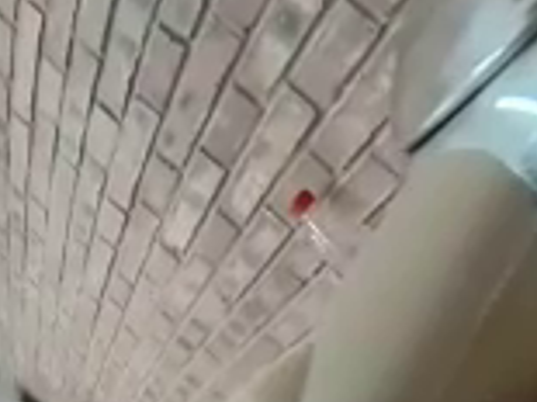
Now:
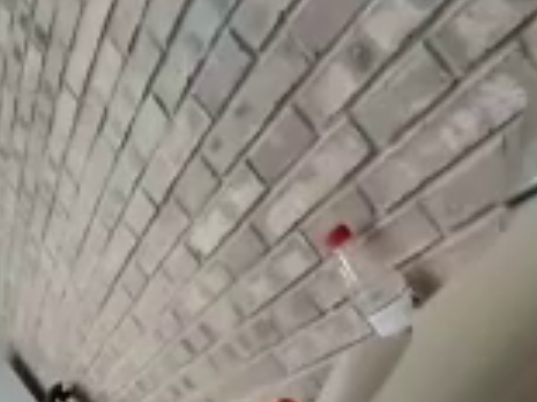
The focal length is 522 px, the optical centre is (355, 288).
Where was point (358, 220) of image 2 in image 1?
[318, 183]
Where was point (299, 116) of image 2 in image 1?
[241, 93]
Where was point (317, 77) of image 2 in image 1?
[250, 52]
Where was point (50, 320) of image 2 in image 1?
[48, 349]
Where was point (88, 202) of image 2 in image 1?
[59, 224]
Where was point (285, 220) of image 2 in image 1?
[250, 198]
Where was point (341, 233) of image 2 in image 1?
[305, 199]
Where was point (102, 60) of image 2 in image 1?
[43, 81]
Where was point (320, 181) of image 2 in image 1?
[274, 154]
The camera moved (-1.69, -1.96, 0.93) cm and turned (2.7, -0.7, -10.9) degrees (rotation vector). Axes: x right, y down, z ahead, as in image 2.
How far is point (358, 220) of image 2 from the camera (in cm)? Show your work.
Same point in image 1: (318, 183)
Lens distortion: small
Corrected for the turn = (318, 183) rotated by (-2.7, 0.7, 10.9) degrees = (343, 204)
Disparity in y = 204 - 220 = -16 px
Pixels from centre = 204 - 288 = -84 px
Depth = (focal length · move down - pixels from centre · move ahead) / disparity = (522 · (-1.96) - (-84) · 0.93) / (-16) = (-1023.12 - (-78.12)) / (-16) = -945 / (-16) = 59.1 cm
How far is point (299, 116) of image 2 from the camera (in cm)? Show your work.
Same point in image 1: (241, 93)
Lens distortion: too large to triangulate
Estimated depth ≈ 55.8 cm
